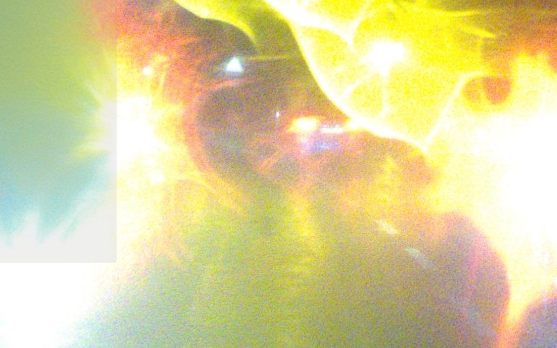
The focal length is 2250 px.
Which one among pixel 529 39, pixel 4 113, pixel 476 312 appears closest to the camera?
pixel 529 39

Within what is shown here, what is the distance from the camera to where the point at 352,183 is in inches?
1962

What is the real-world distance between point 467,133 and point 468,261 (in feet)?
2.78

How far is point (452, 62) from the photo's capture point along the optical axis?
14345 millimetres

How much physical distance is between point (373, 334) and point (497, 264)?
1170 mm

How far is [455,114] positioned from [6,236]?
40.9 metres

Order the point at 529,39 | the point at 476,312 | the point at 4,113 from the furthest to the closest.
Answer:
the point at 4,113 → the point at 476,312 → the point at 529,39

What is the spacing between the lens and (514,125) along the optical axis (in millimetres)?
14379

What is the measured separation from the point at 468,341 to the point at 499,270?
0.50 meters

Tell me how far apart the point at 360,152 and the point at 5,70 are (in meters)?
9.76

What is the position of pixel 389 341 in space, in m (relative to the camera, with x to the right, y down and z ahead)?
(0.74, 1.11, 14.96)

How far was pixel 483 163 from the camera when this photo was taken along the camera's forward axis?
14.4 meters

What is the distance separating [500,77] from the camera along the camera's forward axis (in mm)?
14384

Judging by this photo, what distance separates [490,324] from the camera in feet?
53.3

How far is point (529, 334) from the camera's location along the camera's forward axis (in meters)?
14.4

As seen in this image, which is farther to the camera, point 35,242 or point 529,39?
point 35,242

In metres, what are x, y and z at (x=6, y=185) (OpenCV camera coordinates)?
(-6.56, 0.27, 54.49)

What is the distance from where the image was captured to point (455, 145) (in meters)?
14.4

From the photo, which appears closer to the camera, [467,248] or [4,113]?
[467,248]

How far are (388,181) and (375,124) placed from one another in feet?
4.24

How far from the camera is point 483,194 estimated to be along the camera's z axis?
14391mm

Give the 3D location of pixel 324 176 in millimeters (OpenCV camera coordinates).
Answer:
(1016, 60, 49895)
